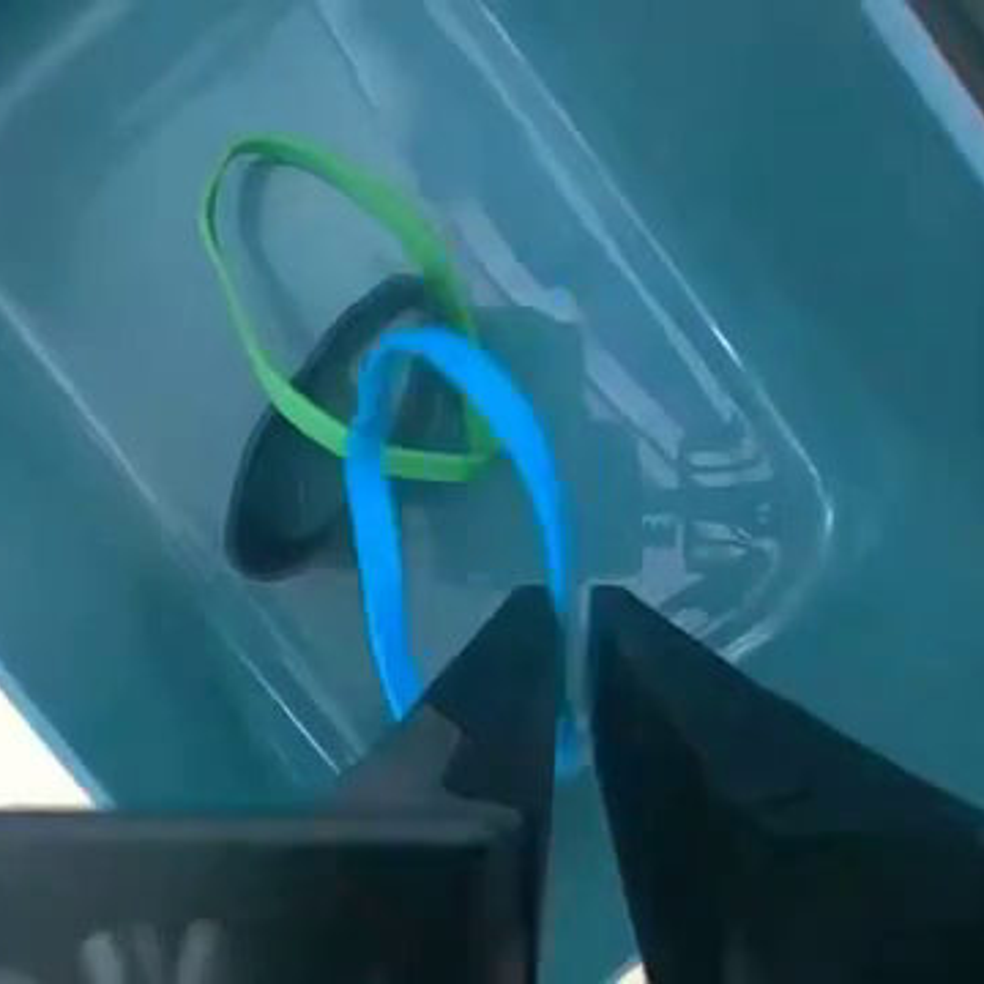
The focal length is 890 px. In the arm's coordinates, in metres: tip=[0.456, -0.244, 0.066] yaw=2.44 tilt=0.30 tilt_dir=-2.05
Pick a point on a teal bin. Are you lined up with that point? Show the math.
Teal bin: pixel (889, 482)
Spot straight below the gripper: (543, 566)
Offset right in the image ≈ 0.058 m
Offset up in the image ≈ 0.018 m
Image right, in the arm's axes = (cos(yaw), sin(yaw)) = (cos(2.44), sin(2.44)) = (-0.764, 0.645)
Image up, in the arm's axes = (-sin(yaw), cos(yaw)) = (-0.645, -0.764)
Move = offset right * image right + offset up * image up = 0.058 * (-0.764, 0.645) + 0.018 * (-0.645, -0.764) = (-0.056, 0.024) m
Goal = tip + move = (0.456, -0.244) + (-0.056, 0.024) = (0.400, -0.220) m
Length of the move = sqrt((-0.056)^2 + 0.024^2) = 0.061 m
Lined up (within 0.02 m)? 0.061 >= 0.02, so no
